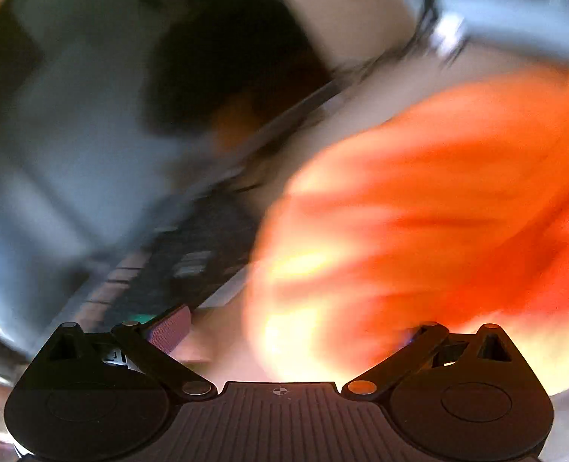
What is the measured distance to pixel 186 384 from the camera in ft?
0.201

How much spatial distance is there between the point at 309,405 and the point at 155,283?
0.955 feet

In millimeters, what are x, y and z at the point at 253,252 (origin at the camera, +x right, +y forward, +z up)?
(-34, 308, -23)

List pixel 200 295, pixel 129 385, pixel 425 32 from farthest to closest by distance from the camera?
pixel 425 32 > pixel 200 295 > pixel 129 385

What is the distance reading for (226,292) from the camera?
0.306 metres

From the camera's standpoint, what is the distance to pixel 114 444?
35 mm

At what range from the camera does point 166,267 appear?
0.303 metres

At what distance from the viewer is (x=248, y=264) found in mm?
306

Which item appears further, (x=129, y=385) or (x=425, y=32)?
(x=425, y=32)

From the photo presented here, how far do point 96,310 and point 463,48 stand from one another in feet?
2.444

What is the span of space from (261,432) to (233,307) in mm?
262

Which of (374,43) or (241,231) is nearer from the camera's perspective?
(241,231)

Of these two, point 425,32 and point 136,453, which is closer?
point 136,453

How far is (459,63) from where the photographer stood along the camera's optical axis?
0.351 m

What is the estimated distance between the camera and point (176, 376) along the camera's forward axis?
6.5 centimetres

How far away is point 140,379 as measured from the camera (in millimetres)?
58

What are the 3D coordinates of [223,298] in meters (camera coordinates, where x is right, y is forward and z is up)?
(-0.069, 0.306, -0.076)

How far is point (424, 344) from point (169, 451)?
0.080 metres

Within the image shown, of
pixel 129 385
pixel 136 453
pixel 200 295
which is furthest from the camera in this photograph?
pixel 200 295

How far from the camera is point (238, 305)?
29.8 centimetres

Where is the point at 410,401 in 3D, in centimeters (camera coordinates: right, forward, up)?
(3.0, 5.2, -3.9)

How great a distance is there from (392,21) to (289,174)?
1.398 feet

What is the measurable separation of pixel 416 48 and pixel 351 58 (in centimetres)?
15.2
